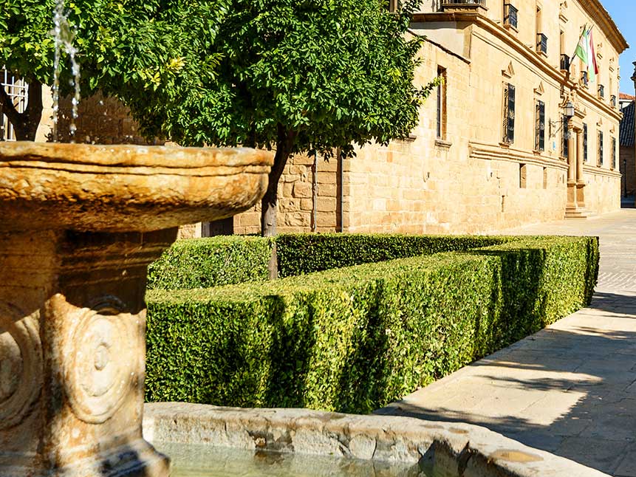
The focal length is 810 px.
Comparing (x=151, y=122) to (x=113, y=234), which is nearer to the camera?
(x=113, y=234)

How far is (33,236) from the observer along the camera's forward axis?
109 inches

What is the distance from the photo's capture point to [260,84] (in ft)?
36.3

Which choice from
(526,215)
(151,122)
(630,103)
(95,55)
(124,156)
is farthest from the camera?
(630,103)

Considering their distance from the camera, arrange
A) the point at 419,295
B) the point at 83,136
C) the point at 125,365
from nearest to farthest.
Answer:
1. the point at 125,365
2. the point at 419,295
3. the point at 83,136

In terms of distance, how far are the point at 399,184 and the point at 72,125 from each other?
6349 mm

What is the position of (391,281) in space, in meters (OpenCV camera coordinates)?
(0.58, 0.33, 6.38)

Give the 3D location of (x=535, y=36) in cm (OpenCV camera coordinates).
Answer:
(754, -700, 2714)

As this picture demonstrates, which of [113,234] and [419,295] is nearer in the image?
[113,234]

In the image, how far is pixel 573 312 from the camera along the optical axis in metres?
10.4

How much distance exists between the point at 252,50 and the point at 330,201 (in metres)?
4.59

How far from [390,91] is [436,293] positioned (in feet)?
18.4

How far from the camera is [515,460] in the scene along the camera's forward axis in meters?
3.29

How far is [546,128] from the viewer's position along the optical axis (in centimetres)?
2918

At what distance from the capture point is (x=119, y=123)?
15883 mm

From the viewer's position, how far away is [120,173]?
8.23ft

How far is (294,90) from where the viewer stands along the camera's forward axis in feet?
36.3

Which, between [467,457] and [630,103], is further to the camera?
[630,103]

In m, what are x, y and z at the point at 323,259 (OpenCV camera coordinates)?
(0.11, 0.30, 12.31)

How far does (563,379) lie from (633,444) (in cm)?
182

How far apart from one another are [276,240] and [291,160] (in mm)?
3657

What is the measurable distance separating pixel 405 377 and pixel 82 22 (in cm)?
551

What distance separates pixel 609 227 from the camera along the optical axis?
26462 mm
